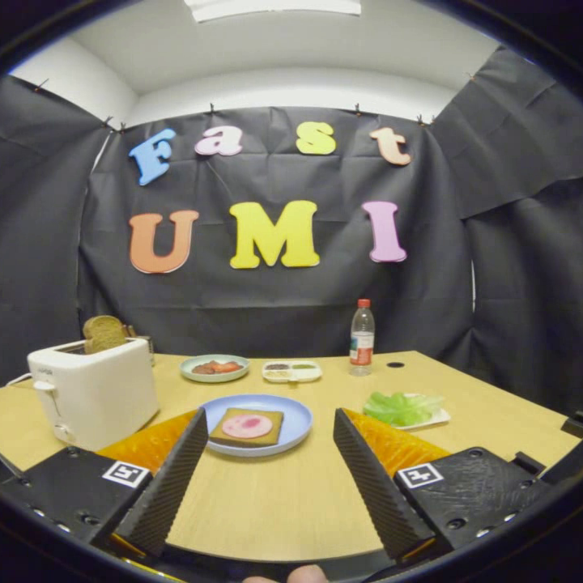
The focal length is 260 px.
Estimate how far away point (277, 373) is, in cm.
67.4
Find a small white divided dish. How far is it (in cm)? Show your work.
Pixel: (291, 372)
Edges: (261, 372), (321, 372)
Size in the image = 321 − 261 = 60 px
Actual size ≈ 16.4 cm
Depth = focal length × actual size ÷ size in the image = 260 × 16.4 ÷ 60 = 71.1 cm
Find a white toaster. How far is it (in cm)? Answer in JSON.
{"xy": [94, 392], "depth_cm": 24.2}
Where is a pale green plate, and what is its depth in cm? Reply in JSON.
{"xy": [214, 378], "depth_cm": 60.6}
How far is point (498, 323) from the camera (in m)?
0.772
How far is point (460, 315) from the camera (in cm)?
95.6
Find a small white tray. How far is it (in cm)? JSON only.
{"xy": [435, 419], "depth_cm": 34.3}
